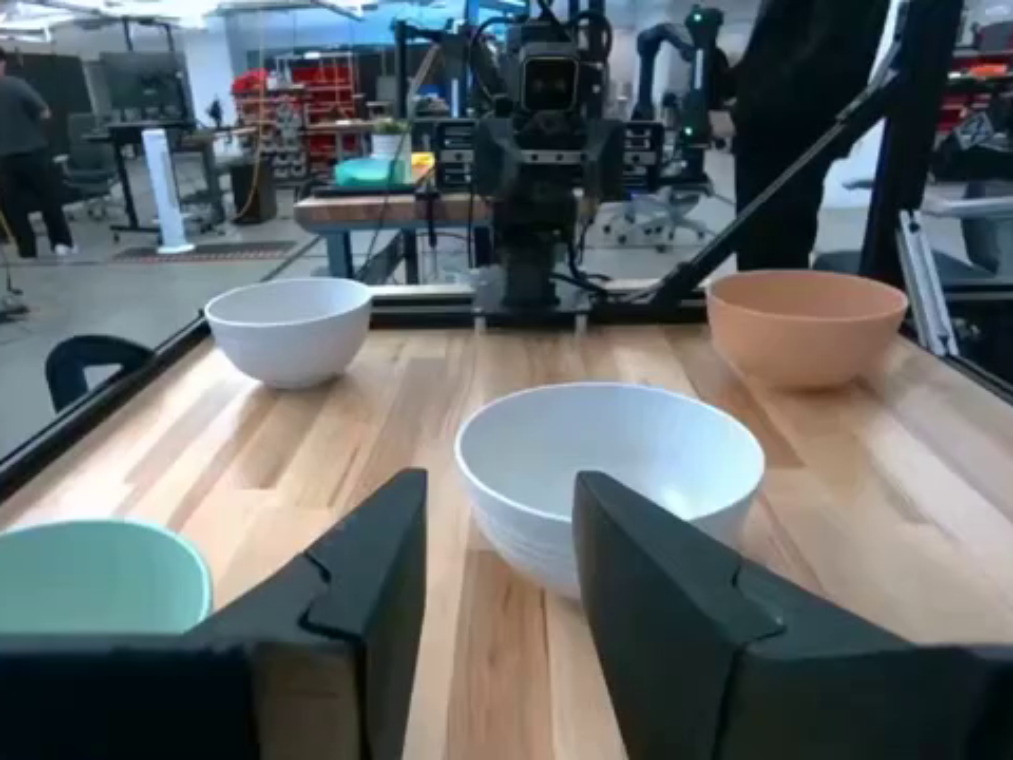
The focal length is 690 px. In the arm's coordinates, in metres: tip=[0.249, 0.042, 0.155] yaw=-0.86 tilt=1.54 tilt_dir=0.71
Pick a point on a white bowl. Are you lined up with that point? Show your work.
White bowl: at (629, 431)
Spot straight below the gripper: below the picture
Error right in the picture ≈ 0.094 m
Error up in the picture ≈ 0.293 m
Picture right, in the arm's axes = (cos(yaw), sin(yaw)) = (cos(-0.86), sin(-0.86)) = (0.652, -0.758)
Picture up, in the arm's axes = (-sin(yaw), cos(yaw)) = (0.758, 0.652)
Move = error right · picture right + error up · picture up = 0.094 · (0.652, -0.758) + 0.293 · (0.758, 0.652) = (0.283, 0.120) m
Goal = tip + move = (0.249, 0.042) + (0.283, 0.120) = (0.532, 0.162) m
Length of the move = √(0.283² + 0.120²) = 0.307 m
Lined up (within 0.02 m)? 0.307 ≥ 0.02, so no
